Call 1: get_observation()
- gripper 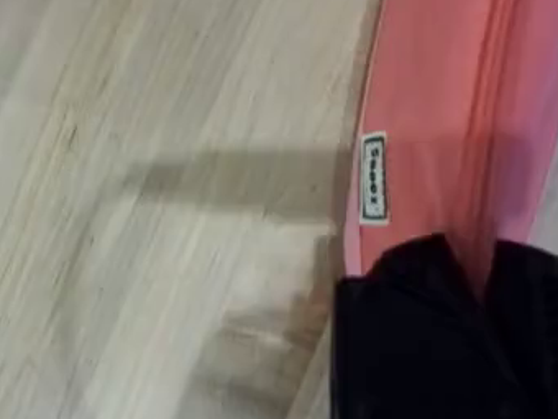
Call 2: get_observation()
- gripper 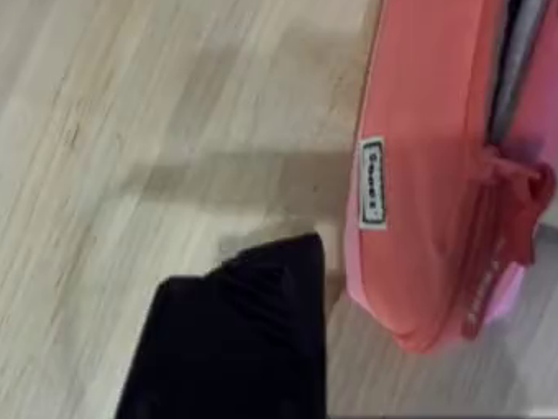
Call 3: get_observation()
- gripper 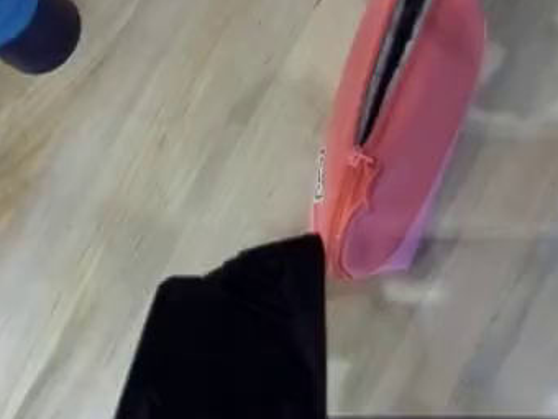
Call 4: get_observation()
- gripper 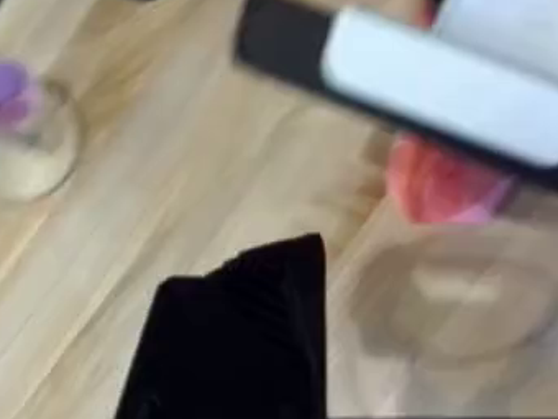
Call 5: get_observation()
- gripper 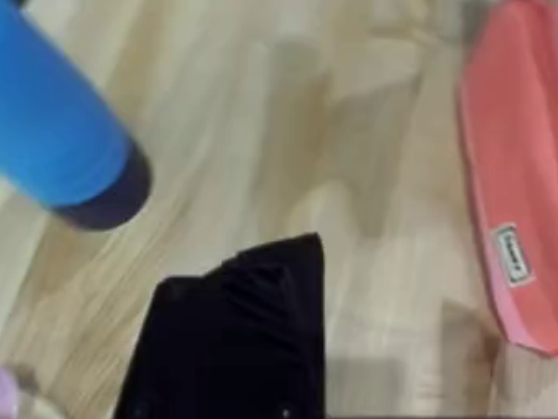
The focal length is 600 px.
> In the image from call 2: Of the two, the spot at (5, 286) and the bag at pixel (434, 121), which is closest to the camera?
the bag at pixel (434, 121)
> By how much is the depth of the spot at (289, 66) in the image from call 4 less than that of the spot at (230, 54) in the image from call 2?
8.5 centimetres
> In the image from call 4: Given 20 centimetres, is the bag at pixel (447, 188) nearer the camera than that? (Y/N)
N
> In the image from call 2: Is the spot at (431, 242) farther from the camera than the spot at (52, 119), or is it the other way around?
the spot at (52, 119)
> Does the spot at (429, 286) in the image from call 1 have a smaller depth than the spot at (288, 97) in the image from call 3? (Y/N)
Y
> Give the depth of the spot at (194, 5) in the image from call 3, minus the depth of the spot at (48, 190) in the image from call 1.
20.1 centimetres
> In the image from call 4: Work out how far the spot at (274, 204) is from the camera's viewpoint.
47.2 centimetres
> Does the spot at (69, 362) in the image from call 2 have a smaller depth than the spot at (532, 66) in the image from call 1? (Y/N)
N
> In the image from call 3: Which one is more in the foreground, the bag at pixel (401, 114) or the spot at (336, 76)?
the bag at pixel (401, 114)
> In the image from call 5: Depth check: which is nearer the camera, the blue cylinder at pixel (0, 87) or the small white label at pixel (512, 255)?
the blue cylinder
